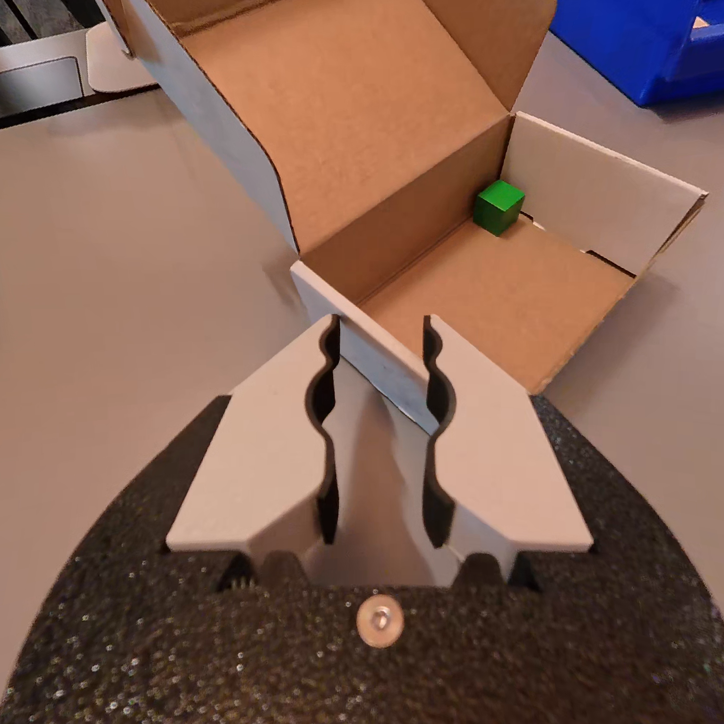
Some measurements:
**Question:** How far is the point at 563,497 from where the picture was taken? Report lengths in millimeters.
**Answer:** about 69mm

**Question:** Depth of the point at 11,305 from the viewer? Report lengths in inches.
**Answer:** about 9.3in

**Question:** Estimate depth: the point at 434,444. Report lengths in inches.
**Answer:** about 3.2in

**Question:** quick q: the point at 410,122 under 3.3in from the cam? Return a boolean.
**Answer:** false

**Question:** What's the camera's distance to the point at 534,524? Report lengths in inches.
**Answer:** about 2.5in

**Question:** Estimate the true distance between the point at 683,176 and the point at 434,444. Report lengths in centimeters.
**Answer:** about 29.9cm

